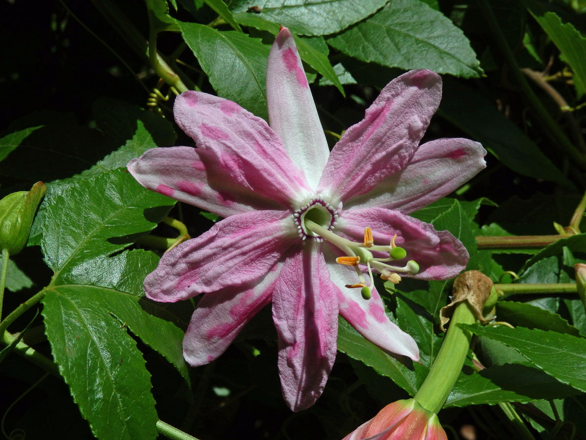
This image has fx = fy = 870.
I need the width of the pink petal seen at (305,326).
A. 2 centimeters B. 4 centimeters
A.
wondering how long the pink petal seen at (305,326) is
A. 15 centimeters B. 8 centimeters C. 5 centimeters
C.
Depth to the serrated leaf seen at (506,386), please.
A. 27 centimeters B. 13 centimeters
A.
distance the pink petal seen at (305,326) and the serrated leaf seen at (506,386)
A. 7 centimeters B. 33 centimeters C. 70 centimeters D. 15 centimeters
A.
